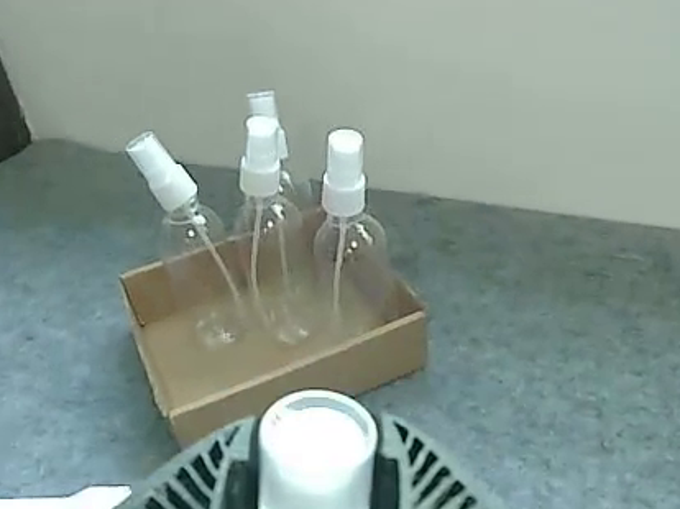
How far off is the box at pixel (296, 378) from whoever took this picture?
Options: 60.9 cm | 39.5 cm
39.5 cm
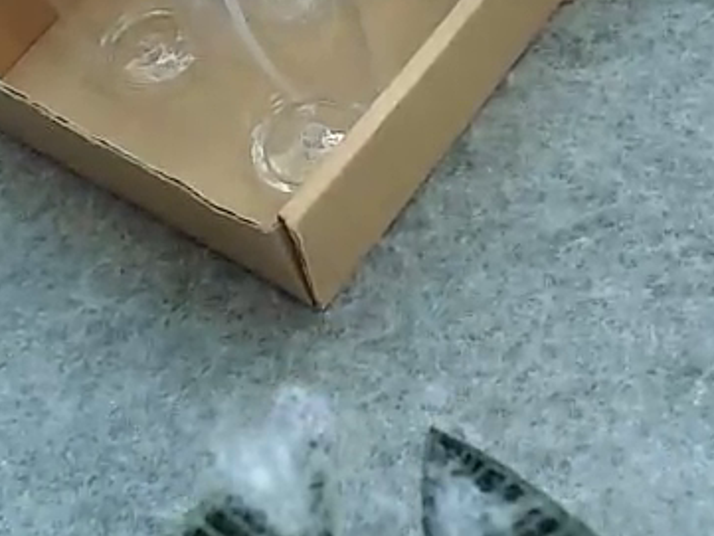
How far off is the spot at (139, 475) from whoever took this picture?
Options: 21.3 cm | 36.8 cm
21.3 cm
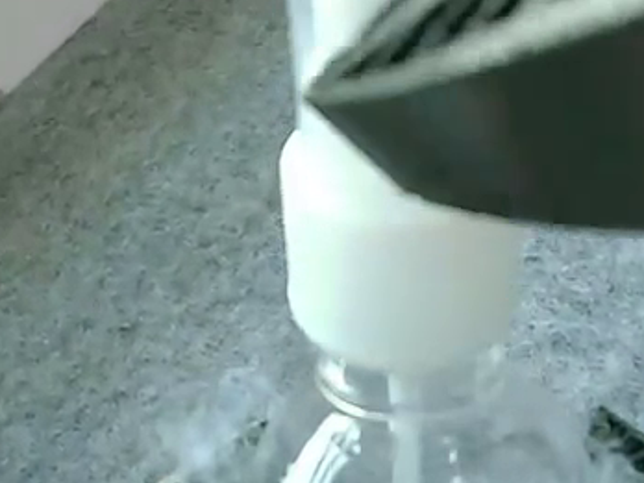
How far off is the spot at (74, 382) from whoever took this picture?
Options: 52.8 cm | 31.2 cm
31.2 cm
